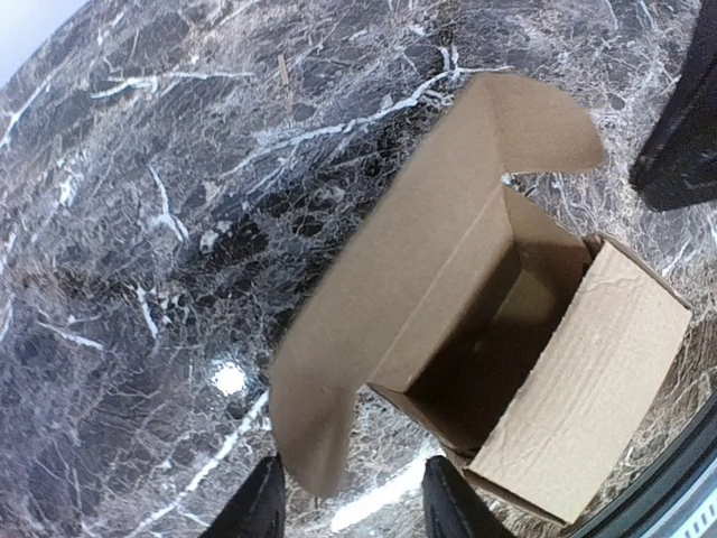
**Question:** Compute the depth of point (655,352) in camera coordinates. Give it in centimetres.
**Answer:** I'd estimate 12.1 cm.

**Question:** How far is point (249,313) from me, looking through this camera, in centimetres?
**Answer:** Somewhere near 24.3 cm.

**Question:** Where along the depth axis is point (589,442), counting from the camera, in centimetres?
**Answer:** Its depth is about 12.1 cm.

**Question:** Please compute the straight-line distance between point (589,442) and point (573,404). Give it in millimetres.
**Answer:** I'd say 19 mm.

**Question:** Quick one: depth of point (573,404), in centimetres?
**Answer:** Estimated at 12.4 cm.

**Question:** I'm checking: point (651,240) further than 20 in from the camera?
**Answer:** No

